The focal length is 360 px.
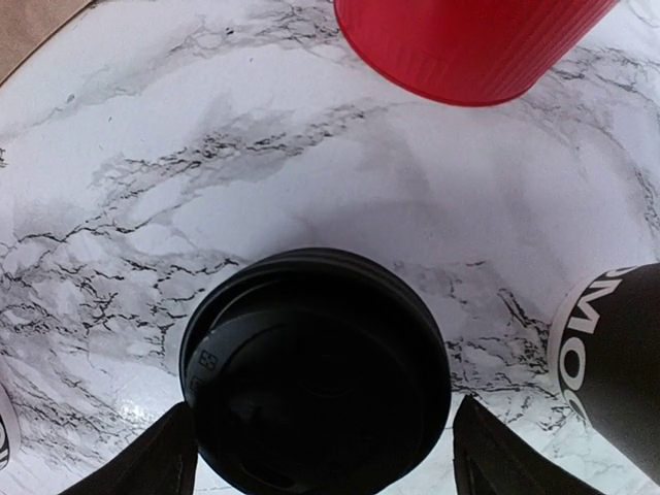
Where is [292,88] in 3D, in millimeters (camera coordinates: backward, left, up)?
(-135, 12, 63)

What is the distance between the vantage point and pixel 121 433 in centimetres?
13.1

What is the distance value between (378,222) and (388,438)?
7.6 cm

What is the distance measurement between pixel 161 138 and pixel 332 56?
0.262 feet

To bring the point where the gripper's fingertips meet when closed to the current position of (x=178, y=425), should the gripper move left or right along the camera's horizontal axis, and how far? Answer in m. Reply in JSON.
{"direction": "left", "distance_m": 0.039}

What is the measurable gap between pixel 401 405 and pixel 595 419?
0.076 m

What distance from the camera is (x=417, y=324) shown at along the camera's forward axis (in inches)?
3.82

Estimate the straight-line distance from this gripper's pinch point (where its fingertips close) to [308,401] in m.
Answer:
0.012

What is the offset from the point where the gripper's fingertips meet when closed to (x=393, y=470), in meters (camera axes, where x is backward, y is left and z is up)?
(0.005, -0.020, -0.014)

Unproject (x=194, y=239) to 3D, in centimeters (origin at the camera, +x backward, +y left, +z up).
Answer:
(-13.4, 5.0, 0.2)

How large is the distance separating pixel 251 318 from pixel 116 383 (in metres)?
0.096

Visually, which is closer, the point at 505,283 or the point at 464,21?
the point at 464,21

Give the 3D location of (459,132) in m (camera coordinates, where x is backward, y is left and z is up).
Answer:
(-0.132, -0.056, 0.045)

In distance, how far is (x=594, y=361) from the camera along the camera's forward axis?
0.296 feet

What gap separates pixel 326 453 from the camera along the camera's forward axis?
90 millimetres

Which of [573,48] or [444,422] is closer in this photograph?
[444,422]

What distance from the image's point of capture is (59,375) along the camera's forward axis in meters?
0.133

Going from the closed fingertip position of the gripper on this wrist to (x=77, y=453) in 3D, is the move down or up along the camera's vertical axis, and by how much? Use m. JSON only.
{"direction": "down", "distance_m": 0.056}

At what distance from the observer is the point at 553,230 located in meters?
0.129

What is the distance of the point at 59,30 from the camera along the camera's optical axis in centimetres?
14.1

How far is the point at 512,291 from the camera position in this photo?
12.9cm

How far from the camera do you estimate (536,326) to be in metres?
0.128

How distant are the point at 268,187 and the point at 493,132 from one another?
95 millimetres

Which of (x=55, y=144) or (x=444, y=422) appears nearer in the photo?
(x=444, y=422)

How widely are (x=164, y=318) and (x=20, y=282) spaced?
9.1 centimetres
